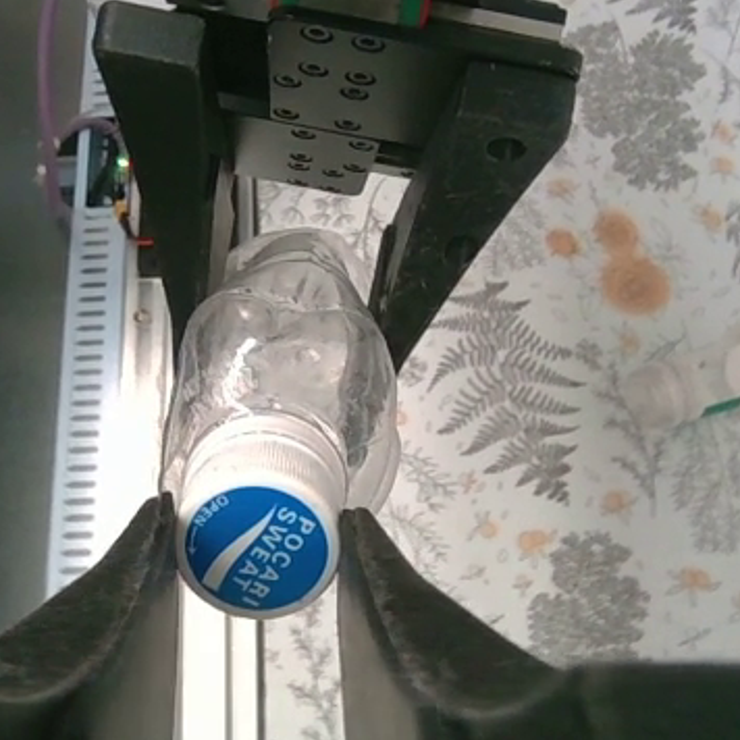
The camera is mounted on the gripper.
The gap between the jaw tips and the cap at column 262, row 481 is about 2 centimeters.
